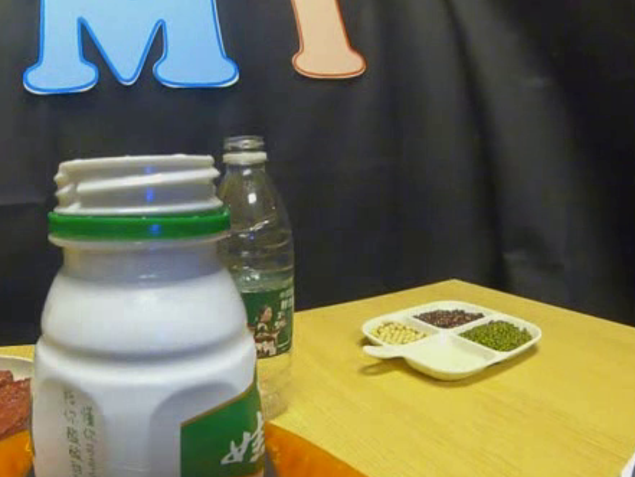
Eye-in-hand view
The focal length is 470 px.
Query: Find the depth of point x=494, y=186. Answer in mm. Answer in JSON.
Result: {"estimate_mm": 1027}
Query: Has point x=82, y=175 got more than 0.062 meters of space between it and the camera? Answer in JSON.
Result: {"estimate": true}
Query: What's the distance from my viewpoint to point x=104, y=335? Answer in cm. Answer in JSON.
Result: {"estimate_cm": 7.9}
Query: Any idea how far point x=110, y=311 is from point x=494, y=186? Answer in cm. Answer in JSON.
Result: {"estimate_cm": 105.9}
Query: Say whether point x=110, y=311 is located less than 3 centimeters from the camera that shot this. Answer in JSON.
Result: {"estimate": false}
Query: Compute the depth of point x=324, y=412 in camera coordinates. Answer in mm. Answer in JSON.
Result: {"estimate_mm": 350}
